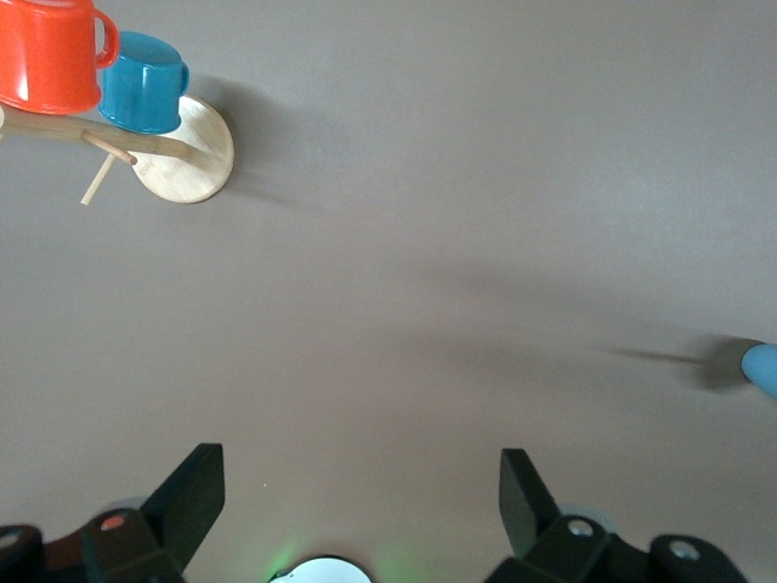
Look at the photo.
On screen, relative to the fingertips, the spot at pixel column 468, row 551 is lower.
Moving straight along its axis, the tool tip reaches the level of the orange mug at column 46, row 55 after 0.159 m.
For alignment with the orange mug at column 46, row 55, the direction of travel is left.
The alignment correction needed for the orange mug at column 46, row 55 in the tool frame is 0.216 m left and 0.207 m up.
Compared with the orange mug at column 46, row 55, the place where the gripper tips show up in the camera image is lower.
